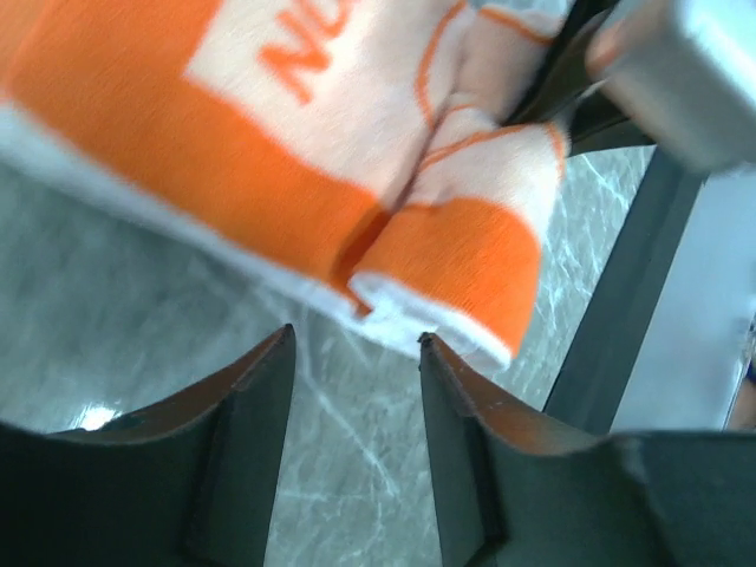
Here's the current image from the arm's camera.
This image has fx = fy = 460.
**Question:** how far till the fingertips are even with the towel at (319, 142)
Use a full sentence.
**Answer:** The towel at (319, 142) lies ahead of the gripper tips, along the gripper axis, by 3.5 inches.

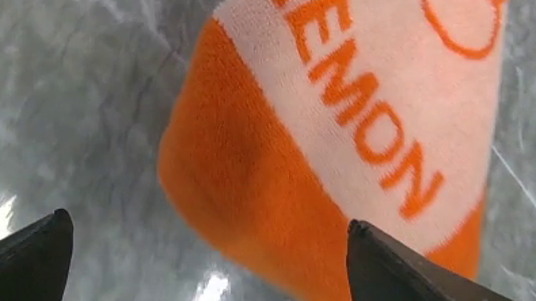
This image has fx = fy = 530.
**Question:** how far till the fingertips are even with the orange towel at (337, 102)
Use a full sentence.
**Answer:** The orange towel at (337, 102) lies ahead of the gripper tips, along the gripper axis, by 2.9 inches.

